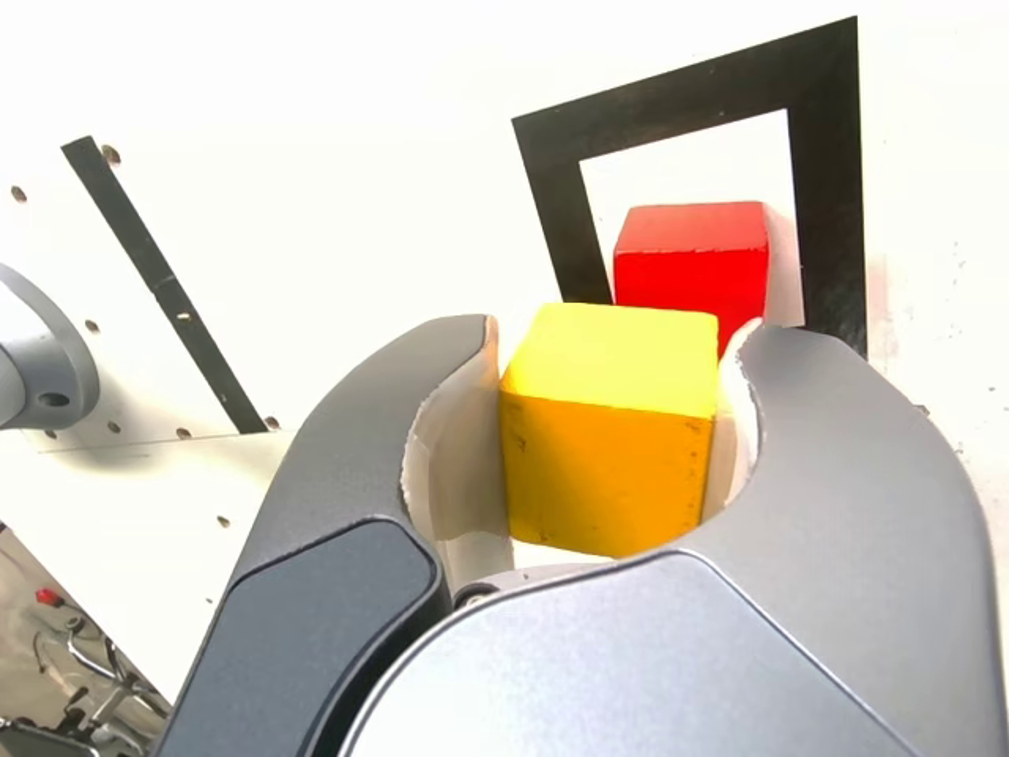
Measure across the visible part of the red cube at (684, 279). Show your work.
Real size ≈ 3.9 cm
Edges: (615, 279), (766, 279)
Size in pixels = 766 - 615 = 151 px
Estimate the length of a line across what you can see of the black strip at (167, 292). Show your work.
Real size ≈ 14.9 cm
Edges: (76, 142), (253, 432)
Size in pixels = √((253 - 76)² + (432 - 142)²) = 340 px
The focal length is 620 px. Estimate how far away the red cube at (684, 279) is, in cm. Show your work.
Distance = focal length × real size / size in pixels = 620 × 3.9 / 151 = 16.0 cm
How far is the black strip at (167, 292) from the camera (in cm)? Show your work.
Distance = focal length × real size / size in pixels = 620 × 14.9 / 340 = 27.2 cm
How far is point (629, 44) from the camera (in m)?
0.175
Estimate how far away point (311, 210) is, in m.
0.235
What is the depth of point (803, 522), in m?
0.063
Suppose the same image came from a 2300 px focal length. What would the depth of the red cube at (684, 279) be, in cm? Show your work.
Distance = focal length × real size / size in pixels = 2300 × 3.9 / 151 = 59.4 cm
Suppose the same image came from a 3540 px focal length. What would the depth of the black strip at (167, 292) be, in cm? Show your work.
Distance = focal length × real size / size in pixels = 3540 × 14.9 / 340 = 155.1 cm
